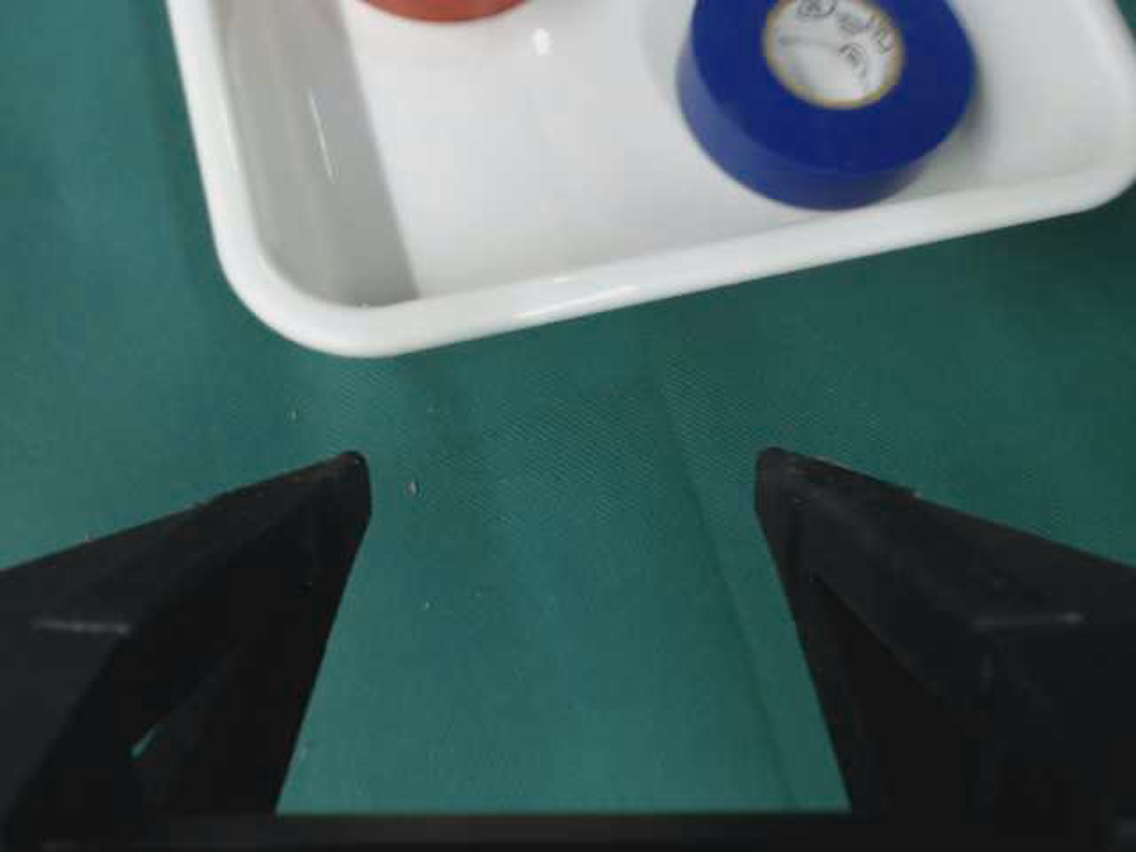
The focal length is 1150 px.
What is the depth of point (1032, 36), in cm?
30.1
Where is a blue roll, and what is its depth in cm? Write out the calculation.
Pixel: (828, 78)
Edges: (680, 104), (968, 104)
Span in the image = 968 - 680 = 288 px
Real span ≈ 7.3 cm
Depth = focal length × real span / span in the image = 1150 × 7.3 / 288 = 29.1 cm
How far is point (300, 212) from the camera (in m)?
0.28
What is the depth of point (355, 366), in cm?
28.0
